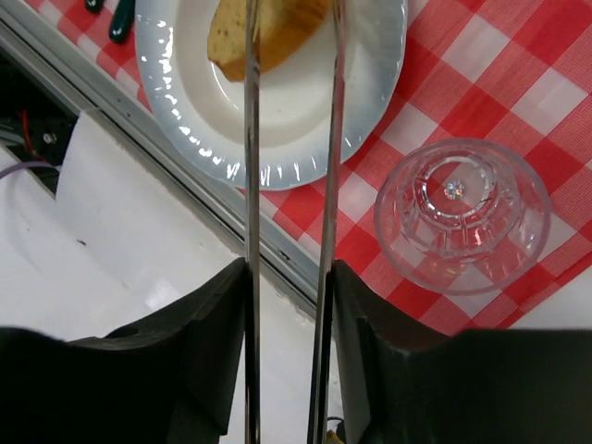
**Question:** Need depth of pixel (x=110, y=215) from the camera. (Unit: cm) Leave out the unit.
**Answer:** 40.4

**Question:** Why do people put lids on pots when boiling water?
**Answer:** A lid traps heat, so the water boils faster.

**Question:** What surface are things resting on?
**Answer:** A red and white checked tablecloth

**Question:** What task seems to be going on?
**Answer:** The gripper seems to be picking up or placing a yellow-orange food-like item on a dish.

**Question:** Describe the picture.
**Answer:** A gripper with two long, thin fingers reaches over a white dish holding a yellow-orange item, with a clear glass or plastic vessel beside it on a red and white checked cloth.

**Question:** camera to pixel (x=351, y=106) distance pls
(Unit: cm) Leave out the unit.
**Answer:** 24.2

**Question:** At what distance from the camera does the plate at (x=185, y=111) appear, in cm? Leave out the unit.
**Answer:** 28.9

